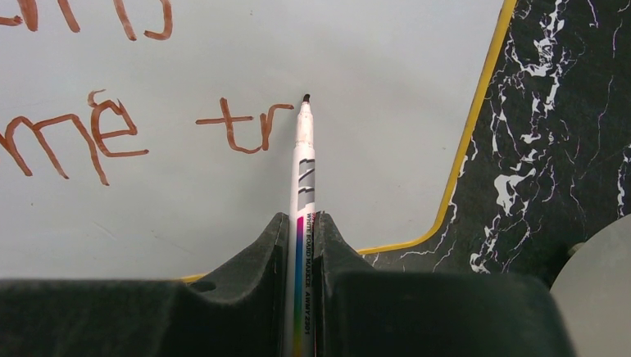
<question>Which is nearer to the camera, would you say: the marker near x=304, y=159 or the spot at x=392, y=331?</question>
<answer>The nearer to the camera, of the marker near x=304, y=159 and the spot at x=392, y=331, is the spot at x=392, y=331.</answer>
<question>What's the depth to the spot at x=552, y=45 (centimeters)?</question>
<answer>The camera is separated from the spot at x=552, y=45 by 37.6 cm.</answer>
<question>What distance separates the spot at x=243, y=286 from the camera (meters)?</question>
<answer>The spot at x=243, y=286 sits 0.076 m from the camera.</answer>
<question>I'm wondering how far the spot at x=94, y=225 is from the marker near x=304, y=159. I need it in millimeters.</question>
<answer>The real-world distance between the marker near x=304, y=159 and the spot at x=94, y=225 is approximately 145 mm.</answer>
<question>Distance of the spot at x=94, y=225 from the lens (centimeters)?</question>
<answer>The spot at x=94, y=225 appears at a camera distance of 21.2 cm.</answer>
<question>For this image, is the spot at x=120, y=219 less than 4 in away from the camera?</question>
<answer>no</answer>
